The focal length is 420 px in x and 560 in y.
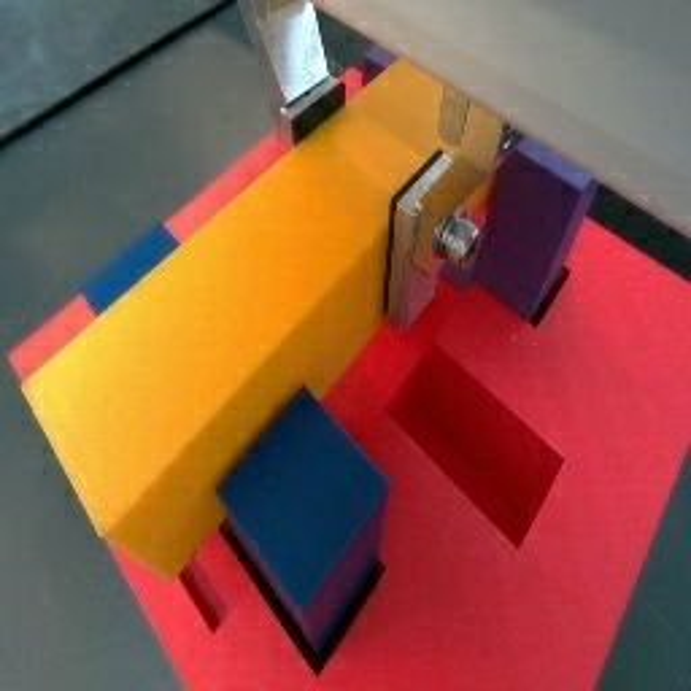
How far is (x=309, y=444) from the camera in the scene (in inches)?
4.02

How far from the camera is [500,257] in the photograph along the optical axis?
178 millimetres

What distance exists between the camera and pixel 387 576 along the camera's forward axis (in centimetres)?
14.0

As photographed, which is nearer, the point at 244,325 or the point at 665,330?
the point at 244,325

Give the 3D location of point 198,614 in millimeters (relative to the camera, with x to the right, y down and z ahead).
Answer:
(-46, 66, 137)

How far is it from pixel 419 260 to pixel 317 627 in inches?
3.04

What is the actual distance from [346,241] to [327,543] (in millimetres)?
56

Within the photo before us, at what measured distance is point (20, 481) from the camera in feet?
0.707

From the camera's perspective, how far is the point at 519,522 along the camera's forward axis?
187mm

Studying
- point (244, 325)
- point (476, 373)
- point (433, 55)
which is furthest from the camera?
point (476, 373)

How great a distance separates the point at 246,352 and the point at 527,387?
0.405 feet

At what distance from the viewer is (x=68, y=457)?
0.085m

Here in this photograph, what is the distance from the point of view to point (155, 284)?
0.340 feet

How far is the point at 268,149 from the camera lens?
0.787 feet

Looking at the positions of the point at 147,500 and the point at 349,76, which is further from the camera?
the point at 349,76

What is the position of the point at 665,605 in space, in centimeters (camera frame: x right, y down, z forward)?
(14.4, 8.6, 18.3)

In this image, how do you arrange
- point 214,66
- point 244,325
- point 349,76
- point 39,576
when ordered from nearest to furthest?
point 244,325
point 39,576
point 349,76
point 214,66

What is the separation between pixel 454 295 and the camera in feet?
0.667

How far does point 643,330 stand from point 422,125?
0.125 m

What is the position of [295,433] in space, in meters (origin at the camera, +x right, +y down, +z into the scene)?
(-0.010, 0.016, 0.104)

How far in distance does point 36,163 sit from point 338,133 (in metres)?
0.313

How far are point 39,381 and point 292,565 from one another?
6.4cm

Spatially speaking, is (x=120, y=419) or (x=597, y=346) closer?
(x=120, y=419)
